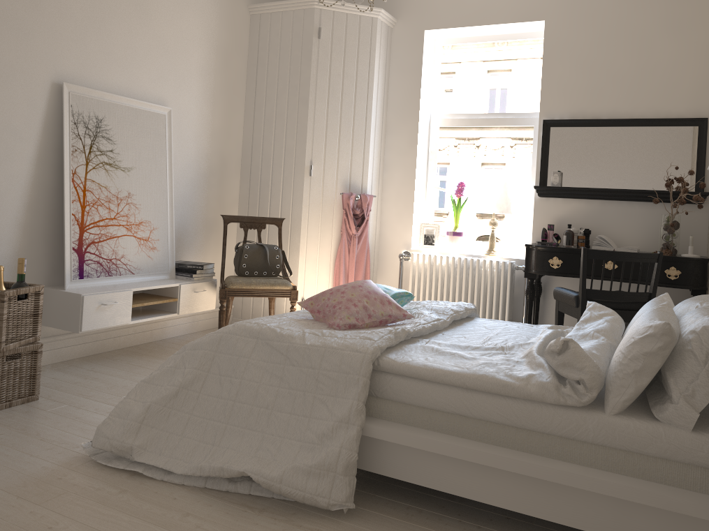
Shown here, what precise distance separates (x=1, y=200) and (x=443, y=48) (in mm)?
3538

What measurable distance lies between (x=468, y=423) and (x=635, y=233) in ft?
9.19

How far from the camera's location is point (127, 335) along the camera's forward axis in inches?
160

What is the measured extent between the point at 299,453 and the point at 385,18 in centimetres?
376

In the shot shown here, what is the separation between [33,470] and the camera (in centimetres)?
226

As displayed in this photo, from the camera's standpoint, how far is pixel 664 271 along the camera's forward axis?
12.5ft

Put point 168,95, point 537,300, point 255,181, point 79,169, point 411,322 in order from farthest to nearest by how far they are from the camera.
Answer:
point 255,181 → point 537,300 → point 168,95 → point 79,169 → point 411,322

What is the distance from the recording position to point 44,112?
335 centimetres

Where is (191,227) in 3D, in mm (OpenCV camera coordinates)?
(-1196, -277, 4504)

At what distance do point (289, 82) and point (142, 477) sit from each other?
328 cm

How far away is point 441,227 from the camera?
5.15 meters

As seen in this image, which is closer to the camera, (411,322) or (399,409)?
(399,409)

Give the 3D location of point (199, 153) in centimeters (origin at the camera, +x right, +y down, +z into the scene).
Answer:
(-115, -82, 449)

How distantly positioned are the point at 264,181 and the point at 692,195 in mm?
3056

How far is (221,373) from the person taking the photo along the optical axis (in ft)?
7.88

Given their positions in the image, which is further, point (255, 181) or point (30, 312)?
point (255, 181)

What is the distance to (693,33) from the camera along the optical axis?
4.00m

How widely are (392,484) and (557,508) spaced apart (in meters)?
0.64

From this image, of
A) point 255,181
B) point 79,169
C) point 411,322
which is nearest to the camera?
point 411,322

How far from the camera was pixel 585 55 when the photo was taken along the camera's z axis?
14.1 feet

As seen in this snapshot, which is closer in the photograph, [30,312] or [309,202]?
[30,312]

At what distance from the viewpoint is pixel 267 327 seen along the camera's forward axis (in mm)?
2430

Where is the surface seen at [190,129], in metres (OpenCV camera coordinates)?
(-1.19, -0.98, 4.37)
